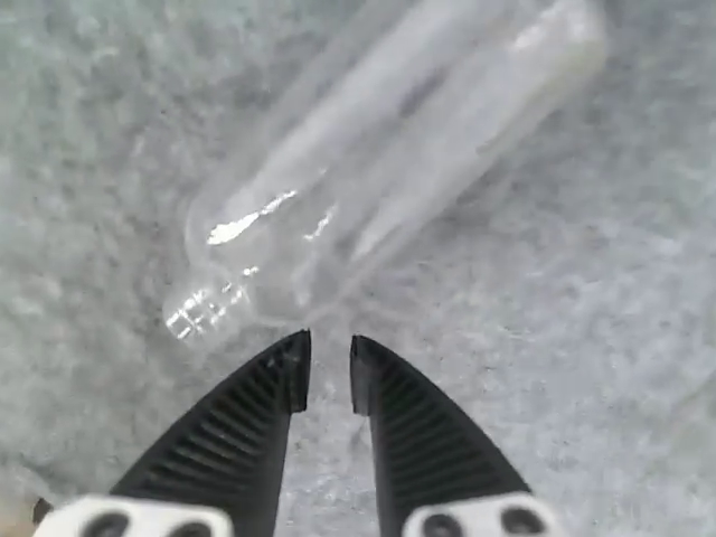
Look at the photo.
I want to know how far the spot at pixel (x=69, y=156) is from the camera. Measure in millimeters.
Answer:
135
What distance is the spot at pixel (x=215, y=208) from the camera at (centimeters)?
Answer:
14.0
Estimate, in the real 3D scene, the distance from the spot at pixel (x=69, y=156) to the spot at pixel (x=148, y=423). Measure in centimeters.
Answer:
8.7
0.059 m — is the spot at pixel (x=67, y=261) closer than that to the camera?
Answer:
No
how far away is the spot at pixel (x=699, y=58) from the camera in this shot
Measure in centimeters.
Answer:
12.6
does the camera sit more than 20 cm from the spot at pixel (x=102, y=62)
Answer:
No
